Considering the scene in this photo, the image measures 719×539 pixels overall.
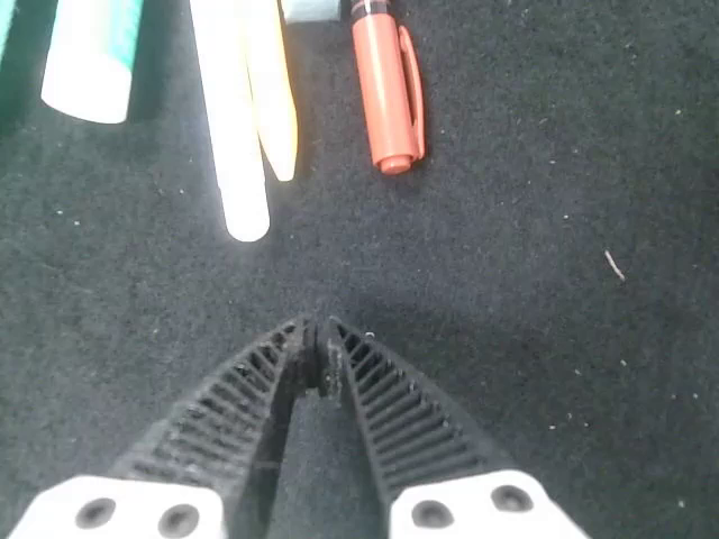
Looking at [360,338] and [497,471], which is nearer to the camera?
[497,471]

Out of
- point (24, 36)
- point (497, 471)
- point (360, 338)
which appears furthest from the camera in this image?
point (24, 36)

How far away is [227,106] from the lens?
0.139 meters

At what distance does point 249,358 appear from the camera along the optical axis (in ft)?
0.372

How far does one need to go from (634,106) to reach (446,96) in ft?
0.179

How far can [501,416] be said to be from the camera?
0.143 meters

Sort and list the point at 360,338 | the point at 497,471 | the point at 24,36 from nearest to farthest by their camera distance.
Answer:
the point at 497,471 < the point at 360,338 < the point at 24,36

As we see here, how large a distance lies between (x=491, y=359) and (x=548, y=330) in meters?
0.018

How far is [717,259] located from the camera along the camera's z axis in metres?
0.146

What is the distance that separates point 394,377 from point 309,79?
0.091 meters

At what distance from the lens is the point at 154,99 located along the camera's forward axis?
14.9cm

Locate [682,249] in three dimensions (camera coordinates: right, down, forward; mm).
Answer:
(94, -4, 146)

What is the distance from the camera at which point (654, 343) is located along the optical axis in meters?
0.145

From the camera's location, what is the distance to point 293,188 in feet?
0.483

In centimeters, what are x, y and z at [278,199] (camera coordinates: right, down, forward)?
(-2.2, -1.8, 14.7)

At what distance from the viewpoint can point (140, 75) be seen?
0.150 meters

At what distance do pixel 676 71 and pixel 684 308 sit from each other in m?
0.069

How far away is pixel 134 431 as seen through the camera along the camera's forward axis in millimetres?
144

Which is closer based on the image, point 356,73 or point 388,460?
point 388,460

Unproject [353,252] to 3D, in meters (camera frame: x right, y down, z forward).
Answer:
(0.000, -0.003, 0.146)

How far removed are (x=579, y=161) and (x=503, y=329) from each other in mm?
53

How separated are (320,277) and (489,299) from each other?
0.159 feet
